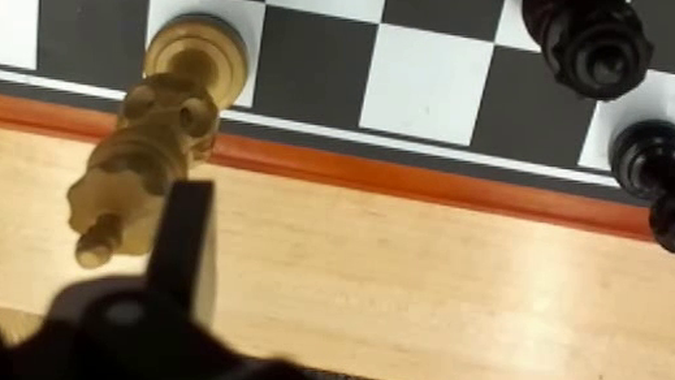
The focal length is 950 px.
camera range gap the point at (x=397, y=312) over the point at (x=353, y=68): 7.8 centimeters
estimated depth of the point at (x=229, y=267): 40.8 centimeters
the tall light queen located at (x=163, y=141) camera depth: 26.1 centimeters
camera range to the point at (x=592, y=270): 39.6 centimeters
the point at (x=550, y=34) distance from viewpoint: 27.7 centimeters
